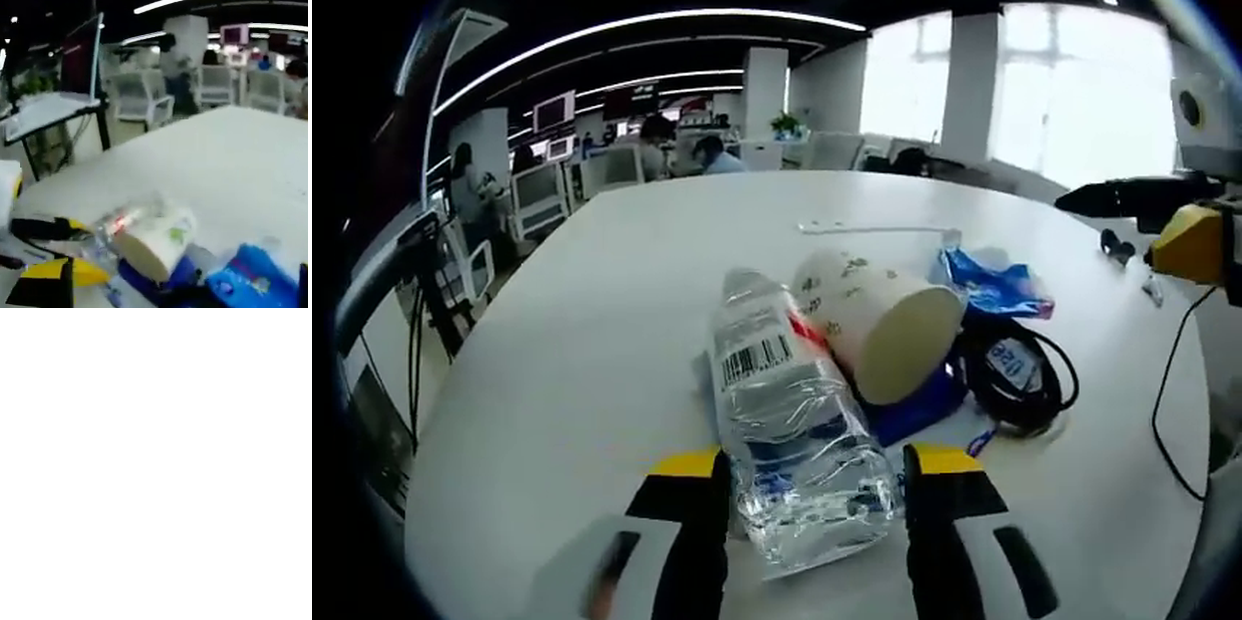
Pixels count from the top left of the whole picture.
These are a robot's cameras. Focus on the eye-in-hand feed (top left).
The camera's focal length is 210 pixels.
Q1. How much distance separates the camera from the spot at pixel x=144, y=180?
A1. Around 0.452 m

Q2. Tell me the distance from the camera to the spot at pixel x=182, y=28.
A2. Around 4.745 m

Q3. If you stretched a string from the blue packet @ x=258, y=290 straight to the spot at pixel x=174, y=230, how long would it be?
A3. Around 0.114 m

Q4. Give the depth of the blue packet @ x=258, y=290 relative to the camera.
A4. Around 0.163 m

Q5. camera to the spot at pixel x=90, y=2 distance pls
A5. Around 0.553 m

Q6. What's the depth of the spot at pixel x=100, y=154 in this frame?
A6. Around 0.603 m

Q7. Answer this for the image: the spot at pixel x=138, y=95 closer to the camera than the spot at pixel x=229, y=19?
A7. Yep

